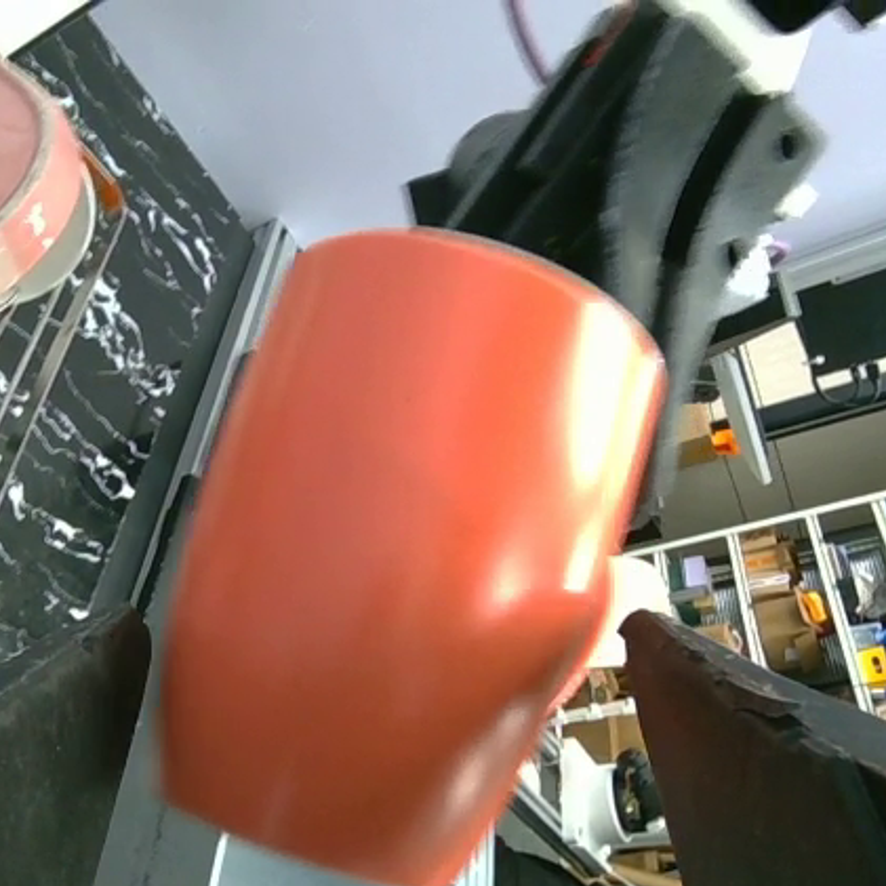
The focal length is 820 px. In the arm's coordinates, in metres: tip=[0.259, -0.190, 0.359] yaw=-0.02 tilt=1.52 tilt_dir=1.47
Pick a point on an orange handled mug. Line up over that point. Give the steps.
Orange handled mug: pixel (392, 598)
Going straight down, the gripper lands at: (388, 619)
Gap right in the image ≈ -0.023 m
Gap up in the image ≈ -0.010 m, ignoring height (the point only appears above the landing spot because of the viewpoint)
Image right, in the arm's axes = (cos(yaw), sin(yaw)) = (cos(-0.02), sin(-0.02)) = (1.000, -0.020)
Image up, in the arm's axes = (-sin(yaw), cos(yaw)) = (0.020, 1.000)
Move = gap right × image right + gap up × image up = -0.023 × (1.000, -0.020) + (-0.010) × (0.020, 1.000) = (-0.023, -0.010) m
Target = tip + move = (0.259, -0.190) + (-0.023, -0.010) = (0.236, -0.200) m
Distance to move = √((-0.023)² + (-0.010)²) = 0.025 m
Already lined up (within 0.02 m)? 0.025 ≥ 0.02, so no
